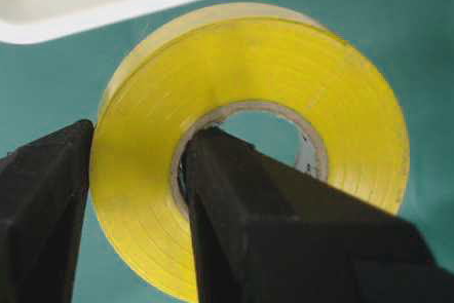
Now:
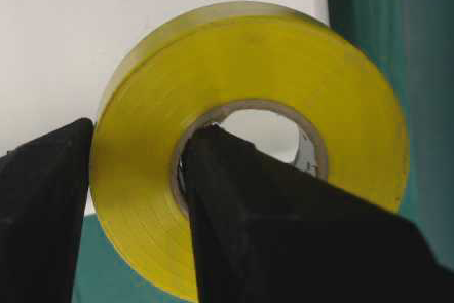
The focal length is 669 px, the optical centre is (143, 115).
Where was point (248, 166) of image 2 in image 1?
on the gripper
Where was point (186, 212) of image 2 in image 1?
moved
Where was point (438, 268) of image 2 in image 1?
on the gripper
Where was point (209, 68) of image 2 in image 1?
moved
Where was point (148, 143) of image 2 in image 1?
moved
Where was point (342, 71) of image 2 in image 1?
moved
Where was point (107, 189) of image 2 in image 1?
moved
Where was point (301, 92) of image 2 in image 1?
moved
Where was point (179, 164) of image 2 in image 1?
moved
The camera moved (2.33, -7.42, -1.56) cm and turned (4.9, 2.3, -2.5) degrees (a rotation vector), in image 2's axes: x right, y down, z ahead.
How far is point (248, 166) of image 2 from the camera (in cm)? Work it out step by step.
In image 1: it moves with the camera, so can't triangulate
Depth ≈ 11.4 cm
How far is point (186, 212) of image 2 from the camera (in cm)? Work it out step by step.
In image 1: it moved, so can't triangulate
Depth ≈ 14.8 cm
